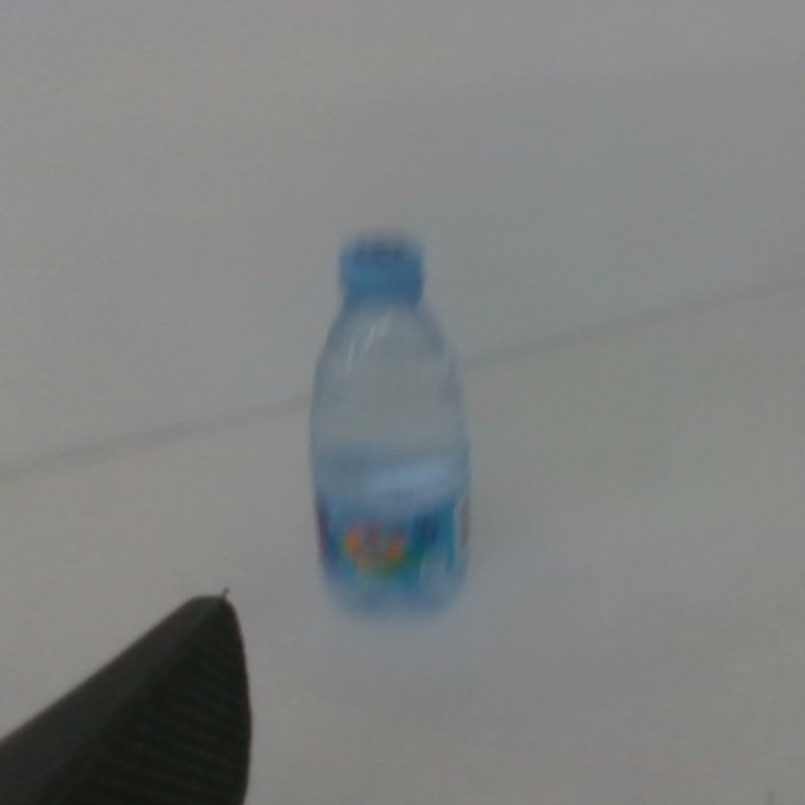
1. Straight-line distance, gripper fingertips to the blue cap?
Looks like 26.7 centimeters.
